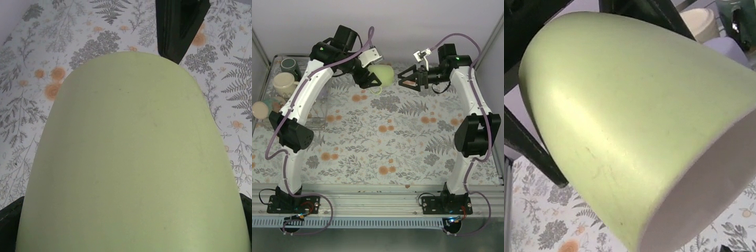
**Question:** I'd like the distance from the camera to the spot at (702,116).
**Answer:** ~105 mm.

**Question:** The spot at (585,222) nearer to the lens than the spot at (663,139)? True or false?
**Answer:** False.

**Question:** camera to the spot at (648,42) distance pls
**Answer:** ~134 mm.

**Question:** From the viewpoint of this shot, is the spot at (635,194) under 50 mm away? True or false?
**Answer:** False.

